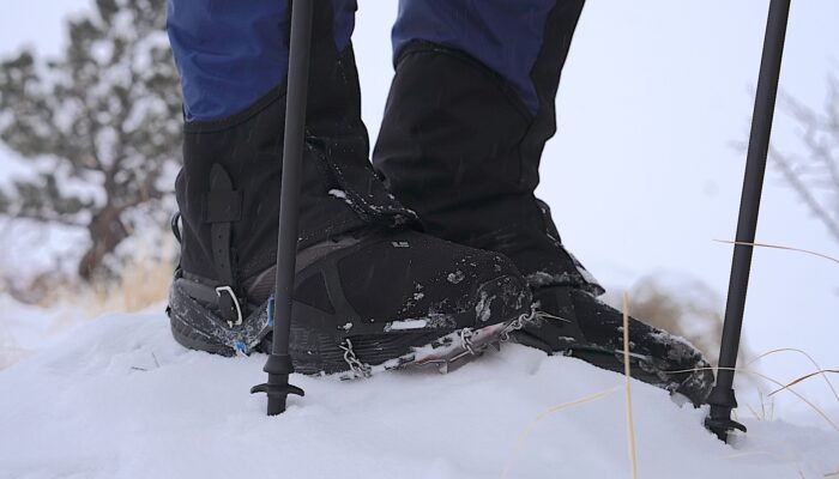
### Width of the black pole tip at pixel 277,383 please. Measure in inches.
1.7 in

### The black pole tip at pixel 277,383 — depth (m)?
0.989 m

